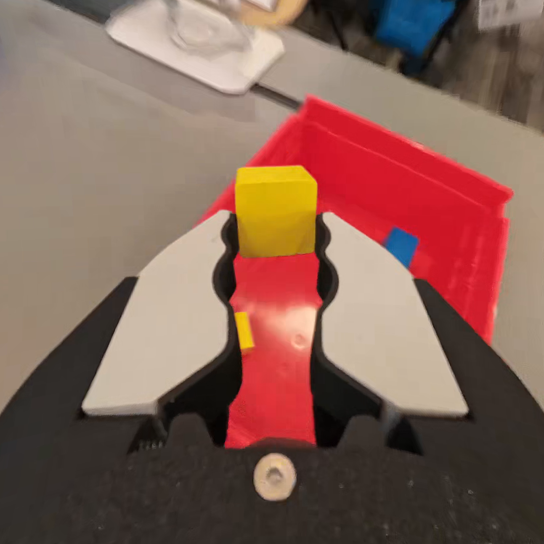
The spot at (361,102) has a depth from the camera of 480 mm.
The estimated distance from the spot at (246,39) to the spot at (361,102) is 198 mm.
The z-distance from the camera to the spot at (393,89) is 503 mm.
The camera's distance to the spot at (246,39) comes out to 481 mm.
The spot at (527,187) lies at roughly 449 mm from the camera.
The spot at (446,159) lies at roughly 305 mm from the camera.
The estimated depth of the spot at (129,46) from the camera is 456 mm.
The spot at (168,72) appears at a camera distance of 450 mm.
